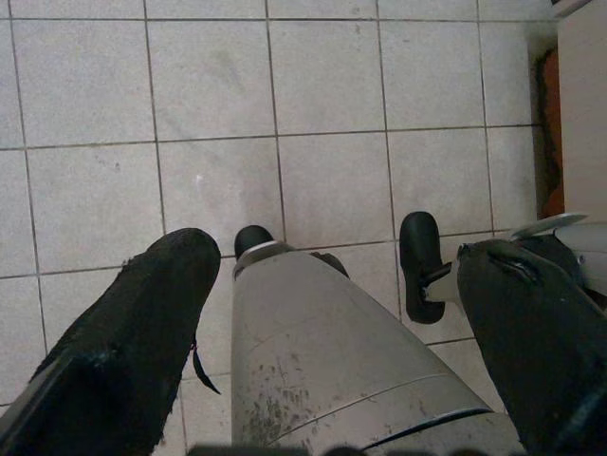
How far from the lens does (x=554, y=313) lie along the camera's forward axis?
6.6 centimetres

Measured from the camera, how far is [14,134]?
567 millimetres

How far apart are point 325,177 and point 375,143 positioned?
10.2 centimetres

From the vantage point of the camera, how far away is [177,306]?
0.080 metres

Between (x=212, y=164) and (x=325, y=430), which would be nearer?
(x=325, y=430)

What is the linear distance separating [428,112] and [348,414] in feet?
2.102

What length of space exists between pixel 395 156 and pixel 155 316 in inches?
24.76

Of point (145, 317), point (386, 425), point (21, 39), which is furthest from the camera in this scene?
point (21, 39)

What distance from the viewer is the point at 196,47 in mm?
601

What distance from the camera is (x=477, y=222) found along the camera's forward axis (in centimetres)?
69.1

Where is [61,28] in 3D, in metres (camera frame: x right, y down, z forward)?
(-0.365, -0.296, 0.570)

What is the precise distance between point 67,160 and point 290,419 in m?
0.618

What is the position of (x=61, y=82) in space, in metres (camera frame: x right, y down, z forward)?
(-0.367, -0.217, 0.574)

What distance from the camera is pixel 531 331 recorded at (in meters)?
0.070

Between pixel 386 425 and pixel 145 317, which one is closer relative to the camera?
pixel 145 317

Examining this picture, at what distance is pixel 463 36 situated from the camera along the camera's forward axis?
0.661 meters

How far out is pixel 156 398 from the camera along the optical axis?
0.071 meters

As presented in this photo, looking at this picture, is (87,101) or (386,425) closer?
(386,425)

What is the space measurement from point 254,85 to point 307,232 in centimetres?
25.2

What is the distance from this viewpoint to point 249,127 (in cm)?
61.9

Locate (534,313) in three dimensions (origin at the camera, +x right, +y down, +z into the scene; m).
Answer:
(0.042, 0.016, 0.070)

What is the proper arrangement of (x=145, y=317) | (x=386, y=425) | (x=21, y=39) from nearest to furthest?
1. (x=145, y=317)
2. (x=386, y=425)
3. (x=21, y=39)

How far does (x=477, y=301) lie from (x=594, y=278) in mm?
324
